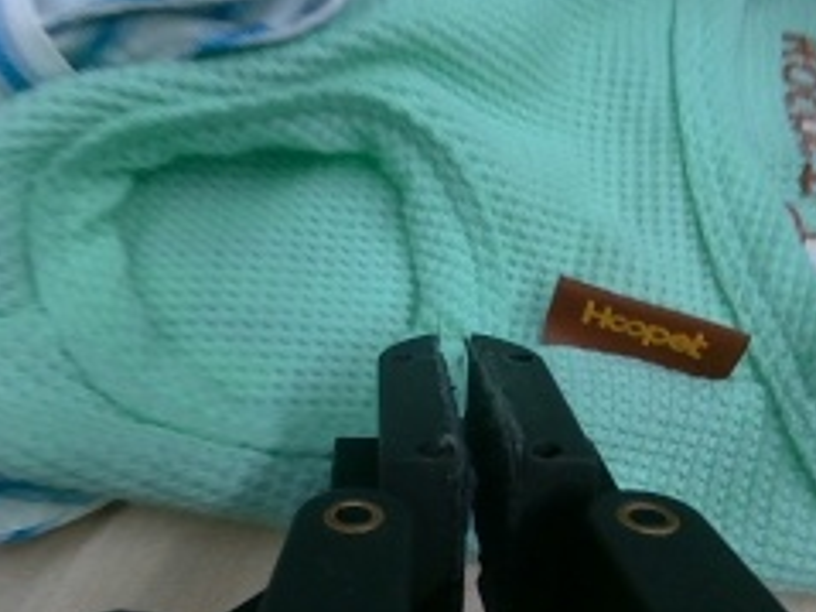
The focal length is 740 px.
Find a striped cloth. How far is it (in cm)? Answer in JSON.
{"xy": [15, 15], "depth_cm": 9.7}
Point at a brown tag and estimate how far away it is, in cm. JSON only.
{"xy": [599, 319], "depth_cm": 10.7}
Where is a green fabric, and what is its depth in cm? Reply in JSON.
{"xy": [199, 223], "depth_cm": 10.9}
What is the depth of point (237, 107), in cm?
10.5
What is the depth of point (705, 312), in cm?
11.5
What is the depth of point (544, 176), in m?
0.12
